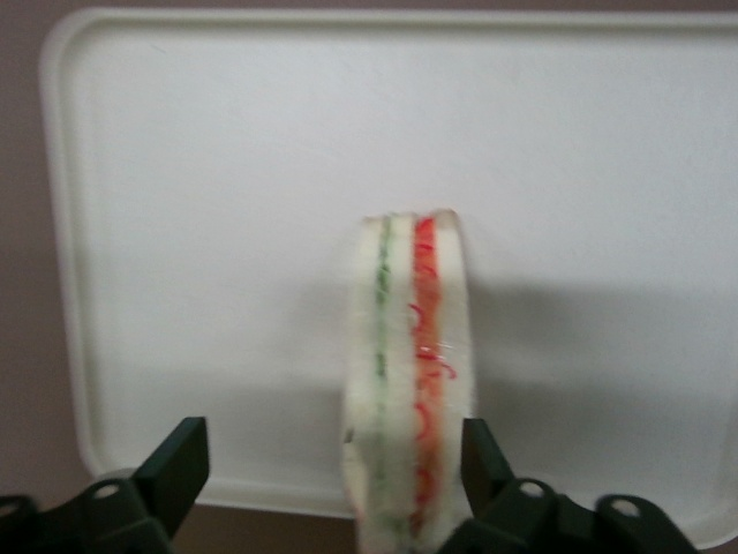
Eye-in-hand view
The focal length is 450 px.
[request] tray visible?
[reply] yep
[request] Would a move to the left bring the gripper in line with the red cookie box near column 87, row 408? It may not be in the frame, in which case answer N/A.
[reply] N/A
